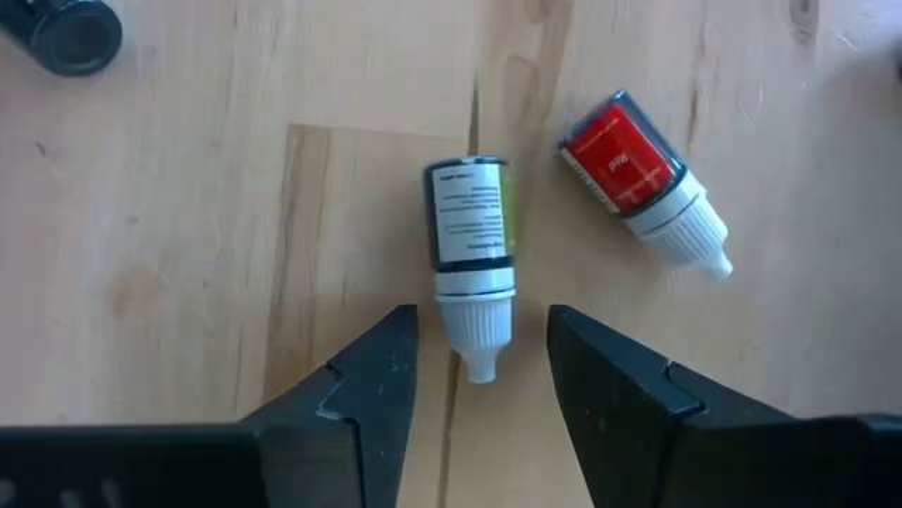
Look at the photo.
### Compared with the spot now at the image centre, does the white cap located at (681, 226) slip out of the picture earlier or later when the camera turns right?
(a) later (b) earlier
a

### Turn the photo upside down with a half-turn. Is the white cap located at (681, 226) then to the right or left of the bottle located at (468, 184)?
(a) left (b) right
a

